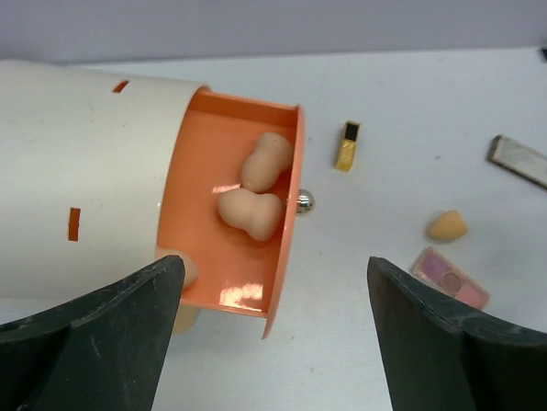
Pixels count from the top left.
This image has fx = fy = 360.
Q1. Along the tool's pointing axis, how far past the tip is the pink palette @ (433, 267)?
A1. 0.192 m more.

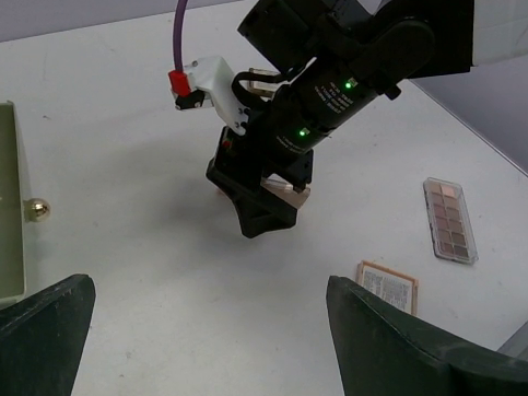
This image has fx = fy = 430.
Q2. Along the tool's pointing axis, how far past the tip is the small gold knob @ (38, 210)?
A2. 0.183 m more.

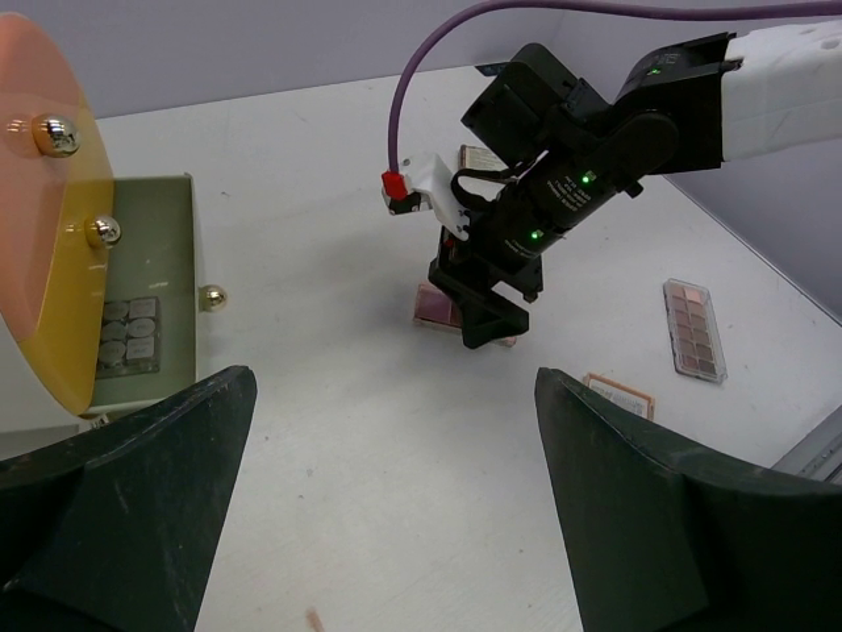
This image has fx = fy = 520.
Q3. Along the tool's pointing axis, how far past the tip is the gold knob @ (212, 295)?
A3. 0.190 m more.

